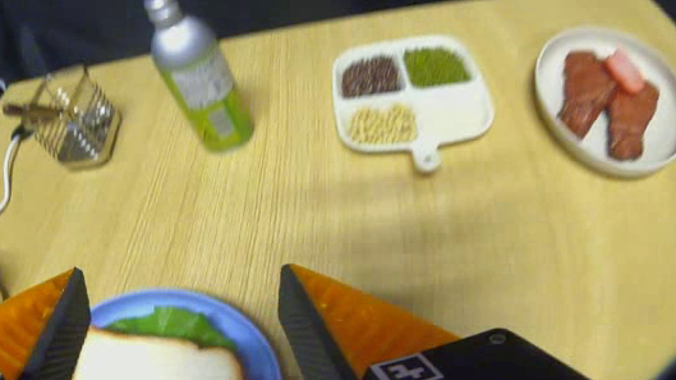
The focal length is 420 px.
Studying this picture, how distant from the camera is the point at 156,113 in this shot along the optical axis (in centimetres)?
48.0

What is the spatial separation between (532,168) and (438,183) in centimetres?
9.2

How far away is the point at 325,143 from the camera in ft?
1.350

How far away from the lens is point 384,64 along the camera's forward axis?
0.443 m

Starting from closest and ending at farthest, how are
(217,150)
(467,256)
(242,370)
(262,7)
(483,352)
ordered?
(483,352) < (242,370) < (467,256) < (217,150) < (262,7)

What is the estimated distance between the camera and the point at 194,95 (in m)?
0.348

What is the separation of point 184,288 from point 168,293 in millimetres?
37

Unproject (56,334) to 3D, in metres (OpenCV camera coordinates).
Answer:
(-0.071, 0.051, 0.092)

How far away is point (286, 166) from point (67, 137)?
0.252m

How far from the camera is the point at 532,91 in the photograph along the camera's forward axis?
0.403 metres

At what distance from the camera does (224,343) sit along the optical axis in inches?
11.41

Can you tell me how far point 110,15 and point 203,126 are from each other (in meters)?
0.462

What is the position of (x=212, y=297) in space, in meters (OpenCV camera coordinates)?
(-0.097, 0.106, 0.334)

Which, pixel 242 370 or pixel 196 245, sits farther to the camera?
pixel 196 245

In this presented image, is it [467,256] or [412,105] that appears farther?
[412,105]

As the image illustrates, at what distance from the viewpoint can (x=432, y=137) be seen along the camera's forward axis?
1.230 ft

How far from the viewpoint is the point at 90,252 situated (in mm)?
370

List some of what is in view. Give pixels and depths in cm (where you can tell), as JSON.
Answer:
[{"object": "wire basket", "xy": [73, 118]}, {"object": "round blue plate", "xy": [263, 371], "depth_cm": 27.4}, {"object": "pale wood-grain table", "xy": [500, 243], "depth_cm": 32.5}, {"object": "metal bottle", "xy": [198, 76], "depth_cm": 33.1}]
